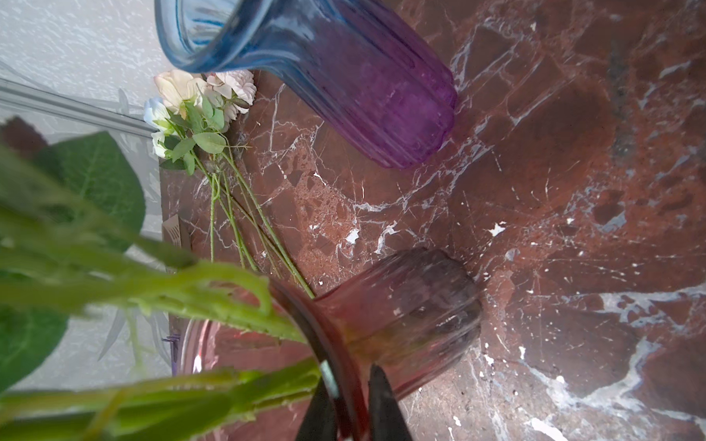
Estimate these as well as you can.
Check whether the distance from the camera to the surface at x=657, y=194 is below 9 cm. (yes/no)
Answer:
No
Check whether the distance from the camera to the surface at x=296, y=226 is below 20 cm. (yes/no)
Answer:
No
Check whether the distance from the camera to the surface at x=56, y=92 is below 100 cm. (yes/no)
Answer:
Yes
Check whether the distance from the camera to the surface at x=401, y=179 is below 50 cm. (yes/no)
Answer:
Yes
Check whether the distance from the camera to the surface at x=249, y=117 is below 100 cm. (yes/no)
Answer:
Yes
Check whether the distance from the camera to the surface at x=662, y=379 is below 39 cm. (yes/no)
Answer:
Yes
